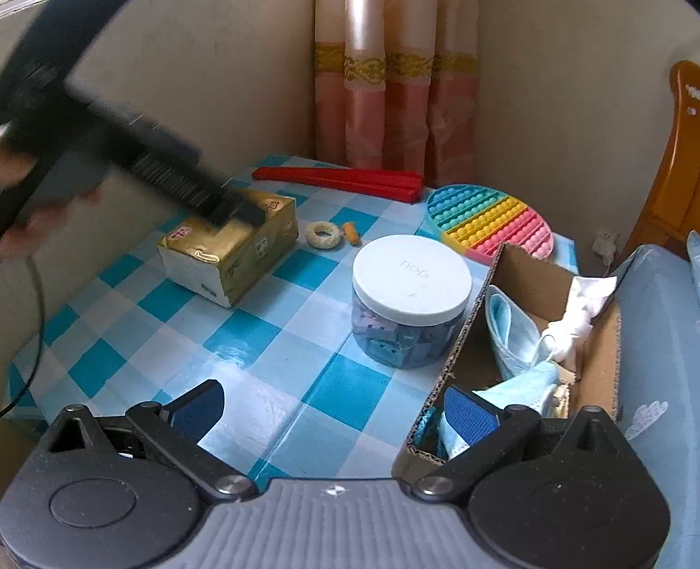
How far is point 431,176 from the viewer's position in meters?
0.83

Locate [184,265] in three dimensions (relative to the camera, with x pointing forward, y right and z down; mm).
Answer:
(320, -168, -21)

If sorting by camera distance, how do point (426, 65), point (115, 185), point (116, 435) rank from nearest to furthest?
1. point (116, 435)
2. point (115, 185)
3. point (426, 65)

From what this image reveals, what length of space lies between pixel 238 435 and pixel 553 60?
1205mm

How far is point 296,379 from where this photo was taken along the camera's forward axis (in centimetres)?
27.8

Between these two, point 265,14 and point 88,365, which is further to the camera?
point 265,14

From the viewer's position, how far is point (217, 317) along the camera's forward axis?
0.33 meters

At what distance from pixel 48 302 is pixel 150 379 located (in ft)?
0.69

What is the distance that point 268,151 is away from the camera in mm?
627

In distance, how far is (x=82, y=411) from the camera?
6.9 centimetres

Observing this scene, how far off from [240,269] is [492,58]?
1044mm

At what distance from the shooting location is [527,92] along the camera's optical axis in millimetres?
867

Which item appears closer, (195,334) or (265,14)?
(195,334)

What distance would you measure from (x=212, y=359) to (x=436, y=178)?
28.56 inches

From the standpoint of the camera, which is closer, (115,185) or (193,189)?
(193,189)

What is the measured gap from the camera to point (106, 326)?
1.006 ft

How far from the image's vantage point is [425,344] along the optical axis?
27.0cm

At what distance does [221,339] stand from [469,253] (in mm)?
302

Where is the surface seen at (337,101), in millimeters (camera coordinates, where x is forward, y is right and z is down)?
(652, -22, -388)

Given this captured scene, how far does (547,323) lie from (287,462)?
29.1 cm

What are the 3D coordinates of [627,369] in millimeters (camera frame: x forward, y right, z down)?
(622, 692, 194)

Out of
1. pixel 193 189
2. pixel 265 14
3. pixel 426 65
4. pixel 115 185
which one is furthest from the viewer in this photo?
pixel 426 65

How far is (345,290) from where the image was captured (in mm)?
361
